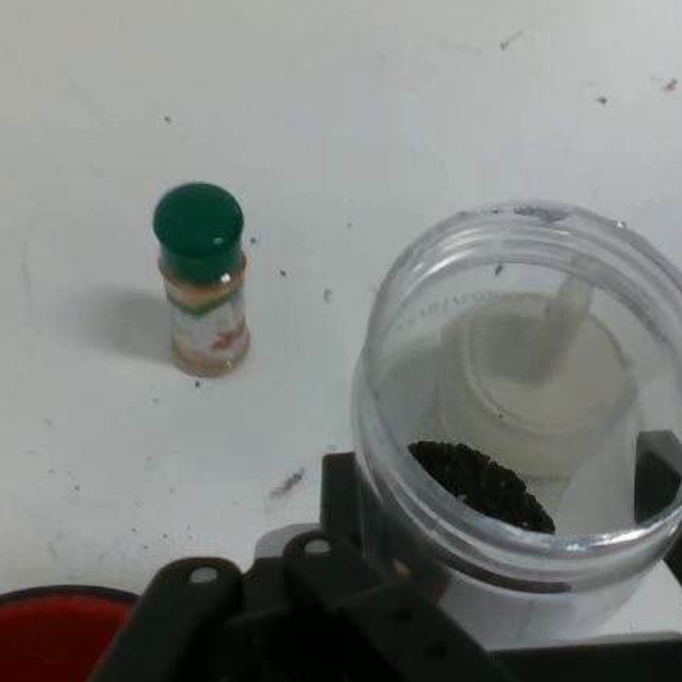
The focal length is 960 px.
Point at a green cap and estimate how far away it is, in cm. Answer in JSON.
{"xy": [197, 218], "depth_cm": 38.4}
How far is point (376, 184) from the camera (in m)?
0.533
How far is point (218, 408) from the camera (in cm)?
45.6
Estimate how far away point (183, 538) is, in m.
0.422
